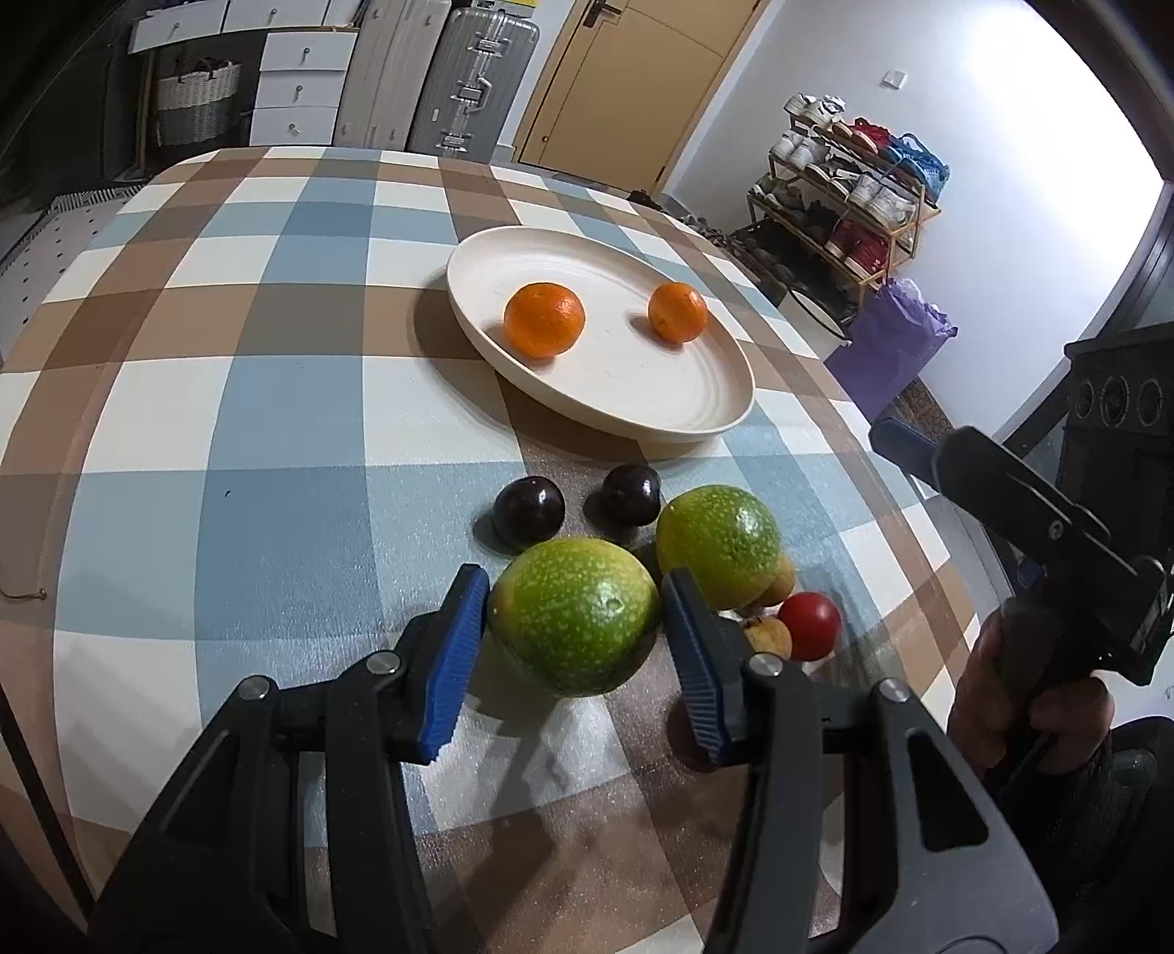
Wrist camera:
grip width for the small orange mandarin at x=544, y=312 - 4.0 cm.
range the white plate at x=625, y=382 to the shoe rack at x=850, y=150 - 173.1 cm.
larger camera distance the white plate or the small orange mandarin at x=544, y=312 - The white plate.
